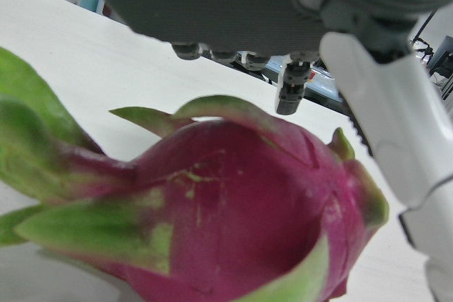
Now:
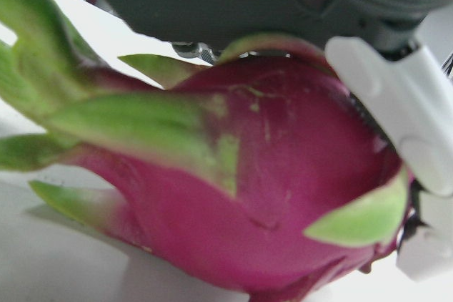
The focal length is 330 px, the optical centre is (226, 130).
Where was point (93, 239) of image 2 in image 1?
[90, 276]
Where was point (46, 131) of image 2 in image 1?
[38, 205]
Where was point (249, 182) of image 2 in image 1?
[183, 259]
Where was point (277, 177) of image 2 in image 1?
[208, 253]
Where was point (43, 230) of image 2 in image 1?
[50, 273]
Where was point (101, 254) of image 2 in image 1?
[97, 290]
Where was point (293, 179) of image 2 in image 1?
[222, 254]
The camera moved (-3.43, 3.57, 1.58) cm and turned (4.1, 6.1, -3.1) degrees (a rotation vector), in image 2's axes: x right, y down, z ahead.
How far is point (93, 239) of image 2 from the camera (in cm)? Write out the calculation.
Match in image 1: (90, 276)
Lens distortion: small
Corrected for the turn = (90, 276) rotated by (-4.1, -6.1, 3.1) degrees = (32, 305)
Disparity in y = 305 - 239 = 66 px
Pixels from centre = 305 - 130 = 175 px
Depth = (focal length * move down - pixels from centre * move ahead) / disparity = (330 * 3.57 - 175 * 1.58) / 66 = (1178.1 - 276.5) / 66 = 901.6 / 66 = 13.7 cm
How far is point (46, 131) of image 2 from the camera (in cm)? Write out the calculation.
Match in image 1: (38, 205)
Lens distortion: small
Corrected for the turn = (38, 205) rotated by (-4.1, -6.1, 3.1) degrees = (-21, 224)
Disparity in y = 224 - 131 = 93 px
Pixels from centre = 224 - 130 = 94 px
Depth = (focal length * move down - pixels from centre * move ahead) / disparity = (330 * 3.57 - 94 * 1.58) / 93 = (1178.1 - 148.52) / 93 = 1029.58 / 93 = 11.1 cm
